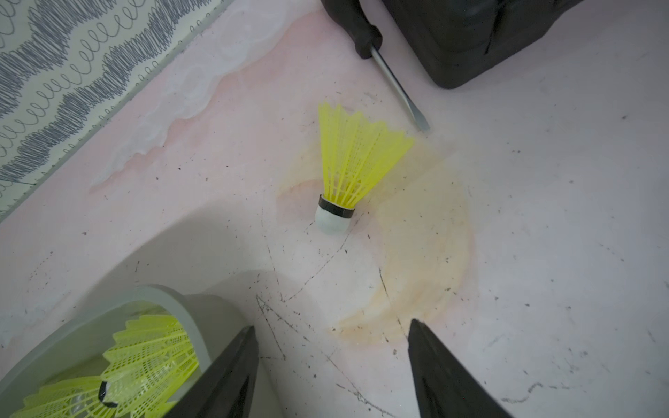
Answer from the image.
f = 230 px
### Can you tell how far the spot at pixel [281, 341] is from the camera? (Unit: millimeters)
Somewhere near 181 millimeters.

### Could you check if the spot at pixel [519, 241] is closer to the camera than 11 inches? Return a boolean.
True

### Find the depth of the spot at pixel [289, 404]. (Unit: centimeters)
Around 17.3 centimeters.

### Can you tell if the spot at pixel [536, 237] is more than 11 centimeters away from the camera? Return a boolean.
True

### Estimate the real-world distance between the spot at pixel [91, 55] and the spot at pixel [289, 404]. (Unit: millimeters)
~382 millimeters

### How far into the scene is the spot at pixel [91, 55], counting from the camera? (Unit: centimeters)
Around 25.7 centimeters.

